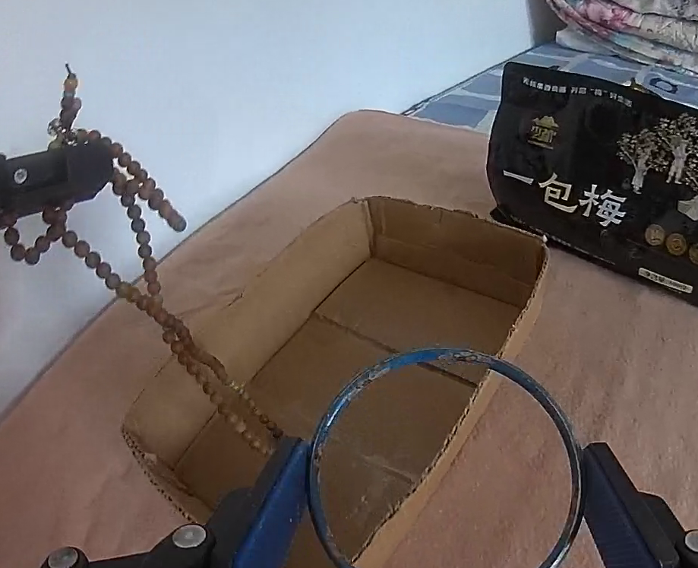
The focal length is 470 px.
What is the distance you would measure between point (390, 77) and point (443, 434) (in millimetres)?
590

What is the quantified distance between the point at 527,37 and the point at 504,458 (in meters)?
1.046

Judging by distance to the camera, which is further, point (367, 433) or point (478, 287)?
point (478, 287)

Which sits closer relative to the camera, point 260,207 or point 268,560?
point 268,560

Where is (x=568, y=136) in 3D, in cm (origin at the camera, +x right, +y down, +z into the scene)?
(17.0, -12.2, 33.1)

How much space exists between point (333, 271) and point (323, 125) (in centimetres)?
32.6

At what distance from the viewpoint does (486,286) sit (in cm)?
34.1

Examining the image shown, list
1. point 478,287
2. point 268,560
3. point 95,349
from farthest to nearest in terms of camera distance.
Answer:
1. point 95,349
2. point 478,287
3. point 268,560

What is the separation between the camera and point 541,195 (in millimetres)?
360

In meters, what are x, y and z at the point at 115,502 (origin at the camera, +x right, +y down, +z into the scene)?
(-0.178, 0.150, 0.283)

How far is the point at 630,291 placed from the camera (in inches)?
12.61

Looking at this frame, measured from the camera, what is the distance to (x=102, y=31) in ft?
1.200

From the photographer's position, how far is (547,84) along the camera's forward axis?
1.080 feet

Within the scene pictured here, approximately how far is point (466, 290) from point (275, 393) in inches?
6.42

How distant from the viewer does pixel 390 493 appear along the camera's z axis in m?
0.242

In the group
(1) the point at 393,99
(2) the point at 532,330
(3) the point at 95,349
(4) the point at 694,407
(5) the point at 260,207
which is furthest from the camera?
(1) the point at 393,99

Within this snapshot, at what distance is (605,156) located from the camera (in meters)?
0.314

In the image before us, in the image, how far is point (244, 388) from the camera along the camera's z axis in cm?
32.7

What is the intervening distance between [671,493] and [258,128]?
21.81 inches

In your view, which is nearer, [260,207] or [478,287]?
[478,287]

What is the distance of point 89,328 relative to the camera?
17.18 inches

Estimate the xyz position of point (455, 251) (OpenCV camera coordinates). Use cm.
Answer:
(8.0, -2.5, 34.6)
